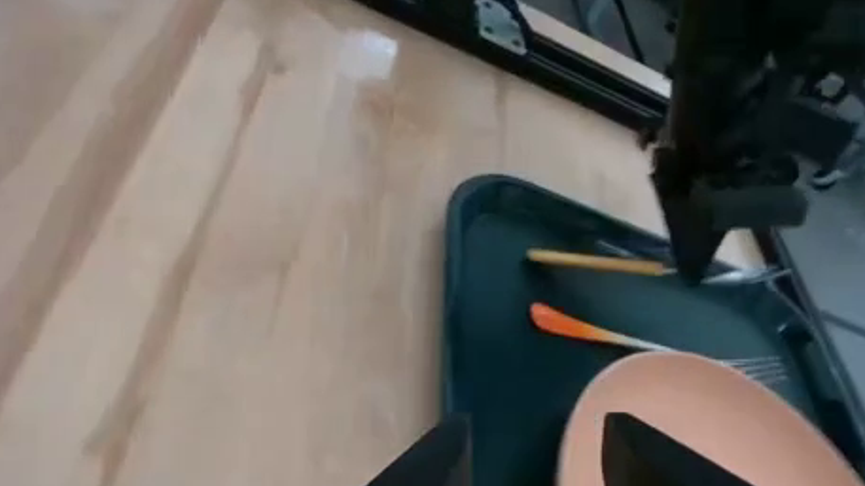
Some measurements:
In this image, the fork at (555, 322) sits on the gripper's right.
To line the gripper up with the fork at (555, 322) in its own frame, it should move 4.0 centimetres to the right and 8.0 centimetres down.
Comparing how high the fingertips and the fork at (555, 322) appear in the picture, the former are lower.
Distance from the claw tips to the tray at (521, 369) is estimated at 25.5 centimetres.
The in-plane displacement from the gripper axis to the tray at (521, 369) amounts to 1.5 centimetres to the right and 9.4 centimetres down.
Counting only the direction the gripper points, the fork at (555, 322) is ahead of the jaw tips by 28.0 centimetres.
